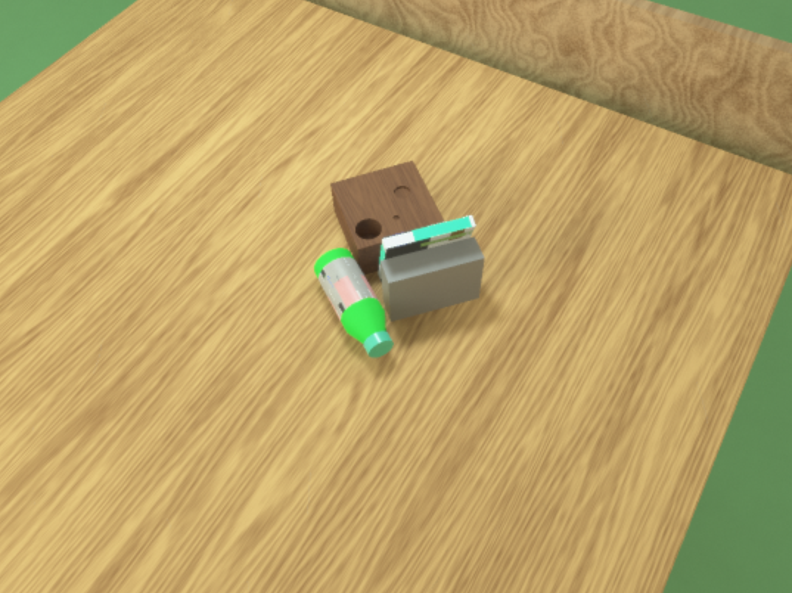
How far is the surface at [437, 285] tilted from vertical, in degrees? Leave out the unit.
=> 0
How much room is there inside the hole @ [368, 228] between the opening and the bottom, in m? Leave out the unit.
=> 0.03
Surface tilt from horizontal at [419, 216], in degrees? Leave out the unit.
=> 0
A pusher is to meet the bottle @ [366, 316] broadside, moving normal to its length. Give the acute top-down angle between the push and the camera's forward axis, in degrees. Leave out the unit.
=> 64
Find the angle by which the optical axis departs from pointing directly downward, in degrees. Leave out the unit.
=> 34
